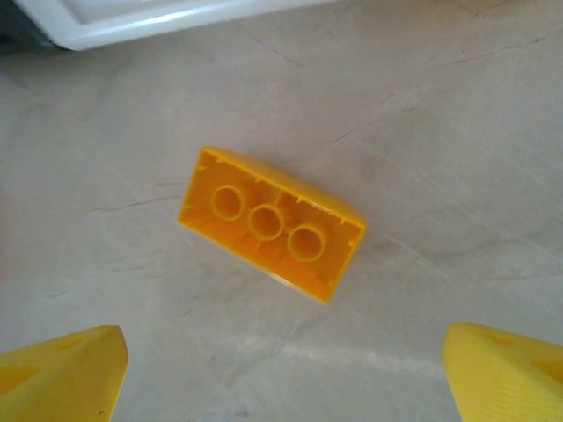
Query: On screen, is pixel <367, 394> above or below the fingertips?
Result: below
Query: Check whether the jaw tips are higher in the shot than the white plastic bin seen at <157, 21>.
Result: no
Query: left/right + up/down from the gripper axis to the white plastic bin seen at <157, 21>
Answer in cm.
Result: left: 4.0 cm / up: 7.9 cm
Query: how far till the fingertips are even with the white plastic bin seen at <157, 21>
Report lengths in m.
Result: 0.057 m
